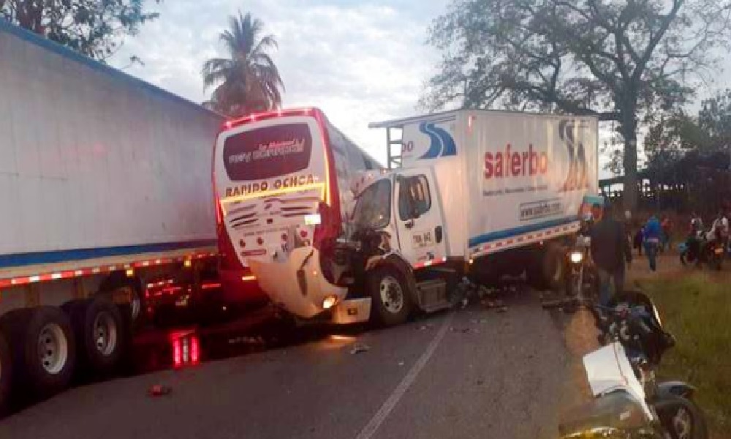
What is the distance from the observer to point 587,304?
6070 mm

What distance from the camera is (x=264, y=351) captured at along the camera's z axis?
11789 mm

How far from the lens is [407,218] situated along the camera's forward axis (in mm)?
14477

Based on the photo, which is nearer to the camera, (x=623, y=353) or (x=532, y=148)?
(x=623, y=353)

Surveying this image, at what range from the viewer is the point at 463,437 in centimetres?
671

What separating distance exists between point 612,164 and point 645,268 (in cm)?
1887

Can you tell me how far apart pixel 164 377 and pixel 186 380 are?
0.50 metres

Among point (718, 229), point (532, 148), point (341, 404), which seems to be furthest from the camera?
point (718, 229)

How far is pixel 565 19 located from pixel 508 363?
29903mm

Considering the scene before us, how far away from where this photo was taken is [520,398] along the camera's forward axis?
791cm

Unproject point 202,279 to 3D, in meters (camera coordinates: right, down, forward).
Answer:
(-2.83, 1.05, 15.06)

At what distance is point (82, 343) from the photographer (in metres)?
10.4

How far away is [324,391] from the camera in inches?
340

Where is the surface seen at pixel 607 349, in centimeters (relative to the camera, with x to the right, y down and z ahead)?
(141, 76, 507)

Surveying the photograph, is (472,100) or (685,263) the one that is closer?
(685,263)

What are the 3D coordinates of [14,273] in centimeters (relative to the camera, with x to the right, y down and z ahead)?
(-369, 57, 911)

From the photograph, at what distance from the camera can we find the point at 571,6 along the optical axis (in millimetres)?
36781

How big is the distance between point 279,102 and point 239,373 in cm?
3680

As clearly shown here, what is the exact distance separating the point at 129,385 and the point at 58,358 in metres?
0.87

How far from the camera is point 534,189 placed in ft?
59.6

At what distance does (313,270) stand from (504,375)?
370 cm

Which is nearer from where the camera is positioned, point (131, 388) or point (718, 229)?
point (131, 388)

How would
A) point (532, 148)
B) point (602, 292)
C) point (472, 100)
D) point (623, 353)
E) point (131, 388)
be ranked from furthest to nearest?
point (472, 100), point (532, 148), point (602, 292), point (131, 388), point (623, 353)
